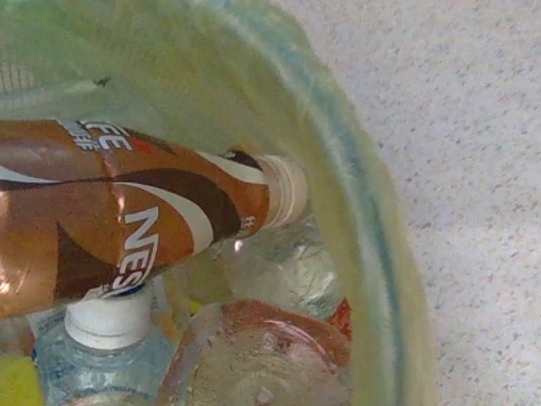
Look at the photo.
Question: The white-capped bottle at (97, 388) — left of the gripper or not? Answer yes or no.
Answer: yes

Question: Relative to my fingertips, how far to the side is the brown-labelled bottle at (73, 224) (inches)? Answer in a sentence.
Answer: The lateral offset of the brown-labelled bottle at (73, 224) from the gripper fingertips is 2.3 inches left.

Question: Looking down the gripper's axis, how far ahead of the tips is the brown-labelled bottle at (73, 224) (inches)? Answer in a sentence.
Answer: Along where the gripper points, the separation between its tips and the brown-labelled bottle at (73, 224) is 2.0 inches.

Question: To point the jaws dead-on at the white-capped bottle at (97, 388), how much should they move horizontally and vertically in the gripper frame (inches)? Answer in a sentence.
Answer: To center the white-capped bottle at (97, 388) on the tool axis, the gripper moves 2.7 inches left and 2.8 inches down.

